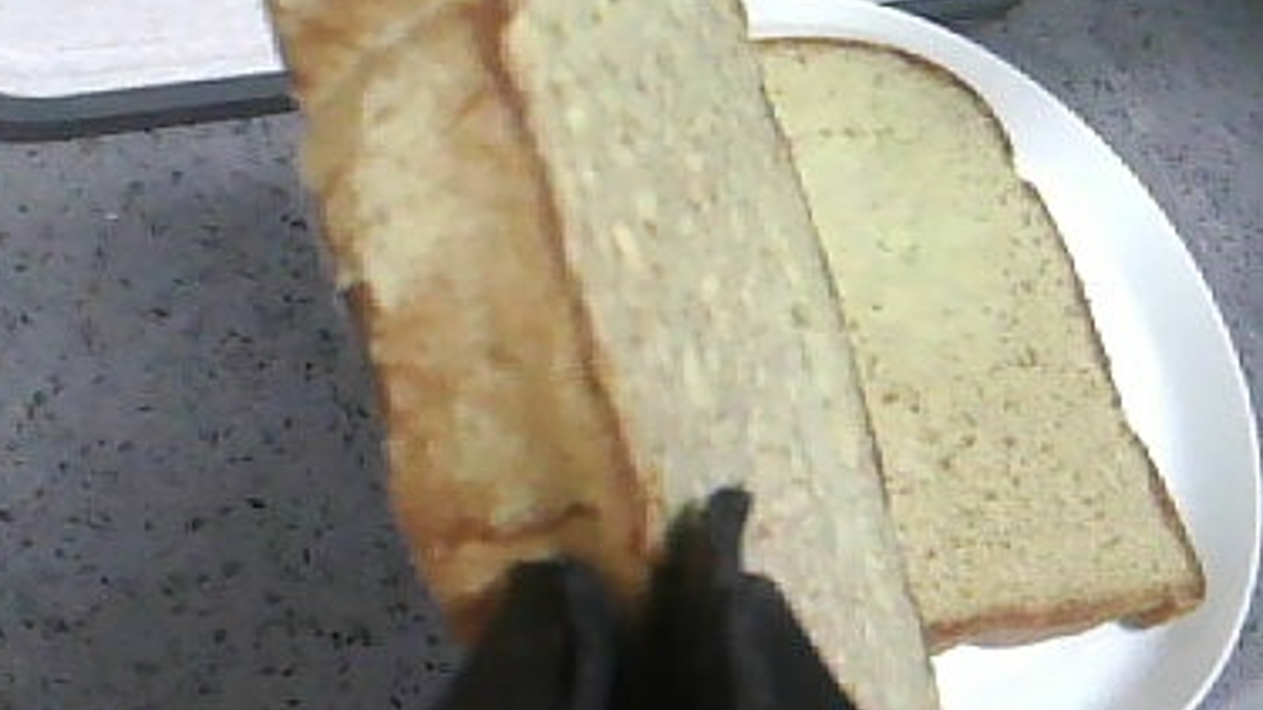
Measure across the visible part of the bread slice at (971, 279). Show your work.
Physical span ≈ 13.6 cm
Edge pixels: (907, 56), (1071, 628)
Apparent span = √((1071 − 907)² + (628 − 56)²) = 595 px
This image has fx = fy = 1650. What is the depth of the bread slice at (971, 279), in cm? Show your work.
Distance = focal length × physical span ÷ apparent span = 1650 × 13.6 ÷ 595 = 37.7 cm
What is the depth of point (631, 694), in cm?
11.0
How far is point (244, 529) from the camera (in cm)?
29.6
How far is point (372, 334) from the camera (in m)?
0.12
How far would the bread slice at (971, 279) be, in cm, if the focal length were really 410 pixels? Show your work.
Distance = focal length × physical span ÷ apparent span = 410 × 13.6 ÷ 595 = 9.4 cm
